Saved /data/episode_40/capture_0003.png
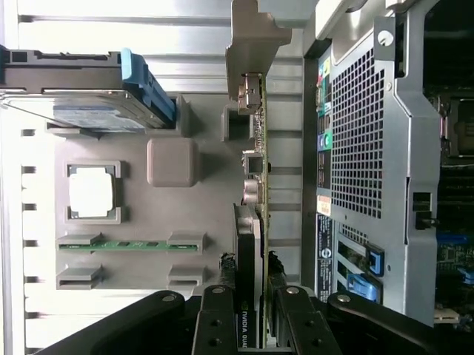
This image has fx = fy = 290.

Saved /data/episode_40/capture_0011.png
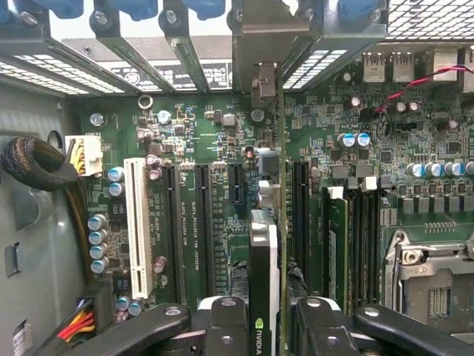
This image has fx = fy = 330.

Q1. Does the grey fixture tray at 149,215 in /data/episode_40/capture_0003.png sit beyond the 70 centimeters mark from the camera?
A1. No

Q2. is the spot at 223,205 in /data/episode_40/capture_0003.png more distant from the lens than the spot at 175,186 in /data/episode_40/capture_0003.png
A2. Yes

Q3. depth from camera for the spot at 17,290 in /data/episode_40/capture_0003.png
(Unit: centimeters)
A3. It's 31.5 centimeters away.

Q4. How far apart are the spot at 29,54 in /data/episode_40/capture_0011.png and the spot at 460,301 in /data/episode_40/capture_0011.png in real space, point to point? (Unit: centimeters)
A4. About 27.7 centimeters, straight-line.

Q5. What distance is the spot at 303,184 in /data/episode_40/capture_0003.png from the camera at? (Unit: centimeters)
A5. Roughly 30.4 centimeters.

